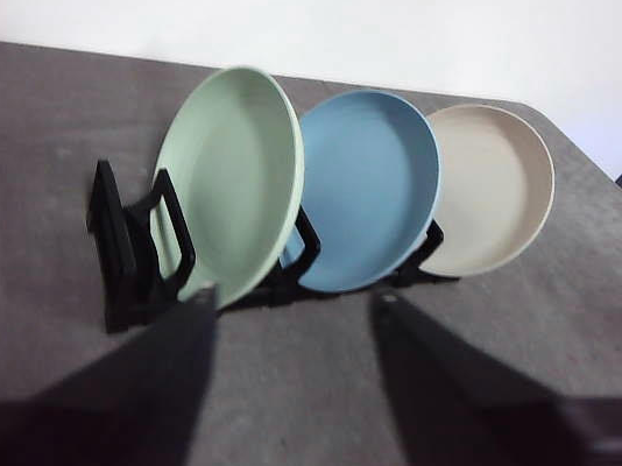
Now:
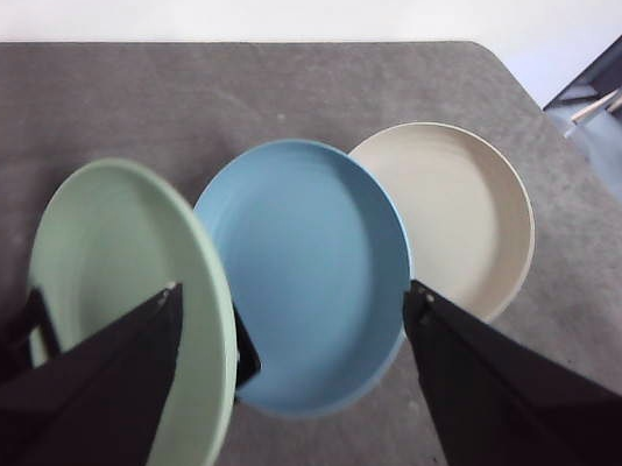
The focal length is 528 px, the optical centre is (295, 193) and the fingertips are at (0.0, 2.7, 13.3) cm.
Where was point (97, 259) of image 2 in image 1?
[206, 156]
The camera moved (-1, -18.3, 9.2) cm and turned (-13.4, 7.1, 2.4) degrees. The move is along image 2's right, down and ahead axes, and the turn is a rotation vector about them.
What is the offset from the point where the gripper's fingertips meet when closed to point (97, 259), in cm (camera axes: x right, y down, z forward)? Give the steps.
Match in image 1: (206, 156)
Lens distortion: small
Without the rotation = (206, 156) rotated by (13.4, -7.1, -2.4) degrees = (127, 30)
Parallax in y = 30 - 259 = -229 px
Pixels from centre = 30 - 193 = -163 px
Depth = (focal length * move down - pixels from centre * move ahead) / parallax = (528 * (-18.3) - (-163) * 9.2) / (-229) = (-9662.4 - (-1499.6)) / (-229) = -8162.8 / (-229) = 35.6 cm
Right of the camera = (x - centre x) * depth / focal length = (97 - 295) * 35.6 / 528 = -13.3 cm
Down from the camera = (y - centre y) * depth / focal length = (259 - 193) * 35.6 / 528 = 4.5 cm
Offset = (right, down, depth) - fingertips = (-13.3, 4.5, 35.6) - (0.0, 2.7, 13.3) = (-13.3, 1.8, 22.3) cm
Between the fingers? no
